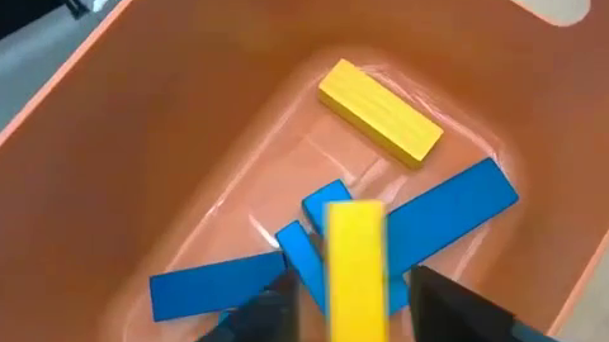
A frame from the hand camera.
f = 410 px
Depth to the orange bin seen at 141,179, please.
~18.3cm
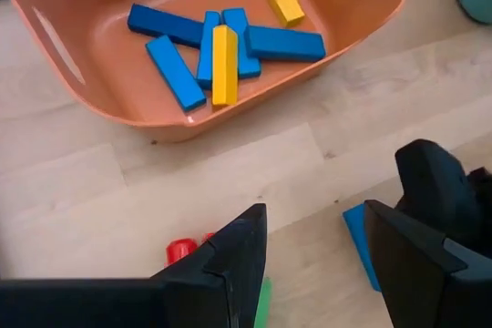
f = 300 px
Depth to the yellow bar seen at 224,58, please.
~28.1cm
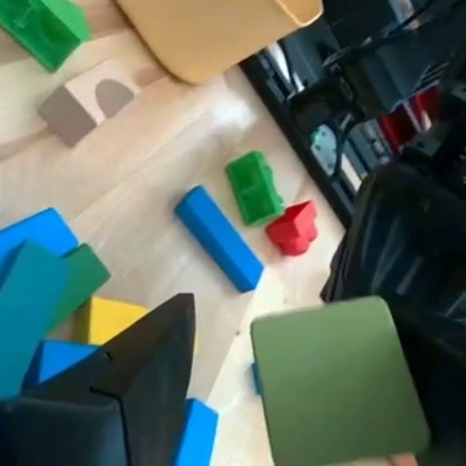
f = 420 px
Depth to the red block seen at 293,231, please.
~40.1cm
